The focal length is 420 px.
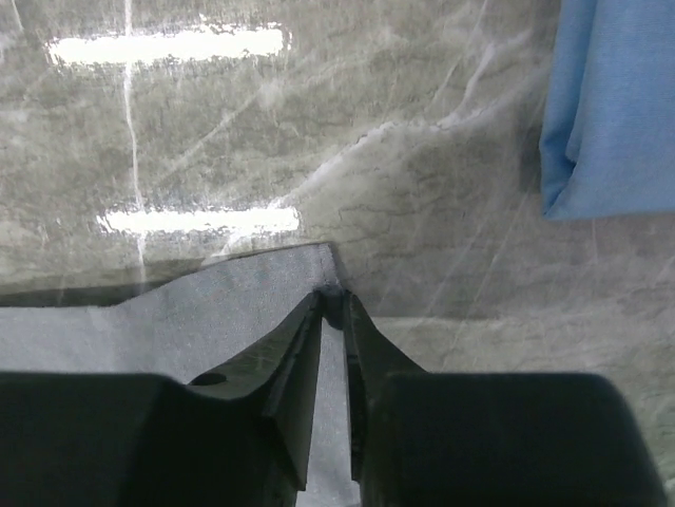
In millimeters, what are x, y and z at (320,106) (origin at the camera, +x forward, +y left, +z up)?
(120, 7, 42)

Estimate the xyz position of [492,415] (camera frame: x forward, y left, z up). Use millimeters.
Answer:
(32, -11, -13)

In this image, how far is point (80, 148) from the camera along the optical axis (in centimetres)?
13.1

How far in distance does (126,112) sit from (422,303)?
115 millimetres

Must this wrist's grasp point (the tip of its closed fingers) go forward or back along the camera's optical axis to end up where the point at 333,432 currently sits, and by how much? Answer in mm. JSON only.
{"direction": "forward", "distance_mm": 26}

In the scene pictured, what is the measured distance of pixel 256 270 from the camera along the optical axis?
146 millimetres

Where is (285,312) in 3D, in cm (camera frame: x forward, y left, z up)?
(15.3, 2.2, -2.2)

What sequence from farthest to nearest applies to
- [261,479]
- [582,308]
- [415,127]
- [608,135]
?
[582,308]
[415,127]
[608,135]
[261,479]

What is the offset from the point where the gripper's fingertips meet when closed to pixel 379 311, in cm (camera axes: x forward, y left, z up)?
(0.3, -1.8, -0.3)

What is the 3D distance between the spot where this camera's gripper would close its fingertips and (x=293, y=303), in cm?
1.4

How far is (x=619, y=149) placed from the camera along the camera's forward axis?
9.6cm

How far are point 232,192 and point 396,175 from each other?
53 mm

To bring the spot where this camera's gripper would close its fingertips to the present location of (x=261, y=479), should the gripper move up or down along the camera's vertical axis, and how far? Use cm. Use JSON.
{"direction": "down", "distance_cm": 1.8}

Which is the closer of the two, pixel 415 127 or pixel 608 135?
pixel 608 135

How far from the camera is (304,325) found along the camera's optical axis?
4.35 inches

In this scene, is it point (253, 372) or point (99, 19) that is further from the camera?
point (99, 19)

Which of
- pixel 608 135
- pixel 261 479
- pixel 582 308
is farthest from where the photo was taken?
pixel 582 308

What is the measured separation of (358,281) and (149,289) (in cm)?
7.9

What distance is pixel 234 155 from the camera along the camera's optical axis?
0.129 meters

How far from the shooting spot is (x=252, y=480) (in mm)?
62

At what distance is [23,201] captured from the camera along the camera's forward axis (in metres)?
0.142

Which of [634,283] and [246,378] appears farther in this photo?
[634,283]

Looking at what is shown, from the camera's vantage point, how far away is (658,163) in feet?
0.322

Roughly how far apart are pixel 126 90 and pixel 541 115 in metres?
0.121

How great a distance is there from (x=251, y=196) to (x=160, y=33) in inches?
2.04

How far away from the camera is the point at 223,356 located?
0.164 metres
